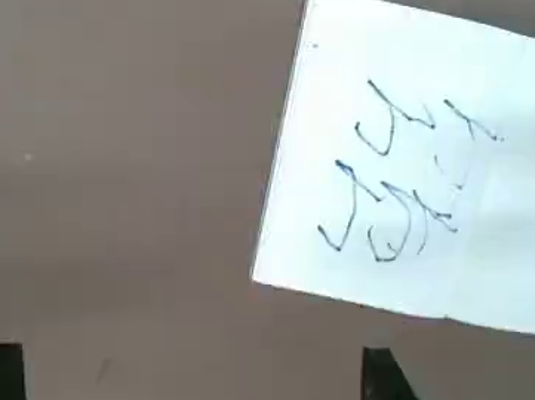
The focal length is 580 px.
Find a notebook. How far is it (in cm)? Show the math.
Pixel: (472, 171)
Edge pixels: (446, 317), (507, 32)
Apparent size = sqrt((507 - 446)^2 + (317 - 32)^2) = 291 px
Physical size: about 20.9 cm
Distance from the camera = focal length * physical size / apparent size = 580 * 20.9 / 291 = 41.7 cm
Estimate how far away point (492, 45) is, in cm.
39.0
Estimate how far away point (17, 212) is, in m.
0.429
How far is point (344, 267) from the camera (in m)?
0.423
